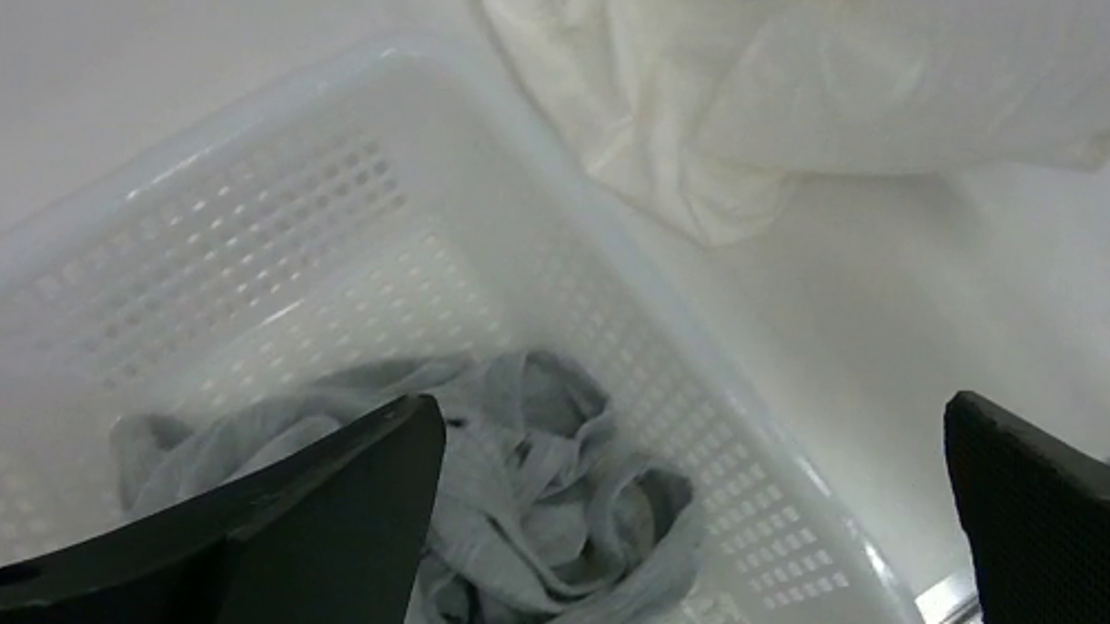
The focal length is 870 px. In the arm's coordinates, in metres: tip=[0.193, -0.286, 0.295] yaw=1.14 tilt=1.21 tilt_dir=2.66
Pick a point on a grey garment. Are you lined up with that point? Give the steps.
Grey garment: at (562, 545)
Going straight down, the gripper lands at: (618, 532)
Error right in the image ≈ -0.024 m
Error up in the image ≈ -0.005 m
Image right, in the arm's axes = (cos(yaw), sin(yaw)) = (cos(1.14), sin(1.14)) = (0.418, 0.909)
Image up, in the arm's axes = (-sin(yaw), cos(yaw)) = (-0.909, 0.418)
Move = error right * image right + error up * image up = -0.024 * (0.418, 0.909) + (-0.005) * (-0.909, 0.418) = (-0.005, -0.024) m
Target = tip + move = (0.193, -0.286) + (-0.005, -0.024) = (0.188, -0.310) m
Length of the move = sqrt((-0.005)^2 + (-0.024)^2) = 0.025 m
Lined up (within 0.02 m)? 0.025 >= 0.02, so no
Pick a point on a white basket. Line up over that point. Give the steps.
White basket: at (385, 207)
Going straight down, the gripper lands at: (618, 532)
Error right in the image ≈ -0.117 m
Error up in the image ≈ 0.153 m
Image right, in the arm's axes = (cos(yaw), sin(yaw)) = (cos(1.14), sin(1.14)) = (0.418, 0.909)
Image up, in the arm's axes = (-sin(yaw), cos(yaw)) = (-0.909, 0.418)
Move = error right * image right + error up * image up = -0.117 * (0.418, 0.909) + 0.153 * (-0.909, 0.418) = (-0.188, -0.042) m
Target = tip + move = (0.193, -0.286) + (-0.188, -0.042) = (0.005, -0.328) m
Length of the move = sqrt((-0.188)^2 + (-0.042)^2) = 0.193 m
Lined up before the move (within 0.02 m)? 0.193 >= 0.02, so no
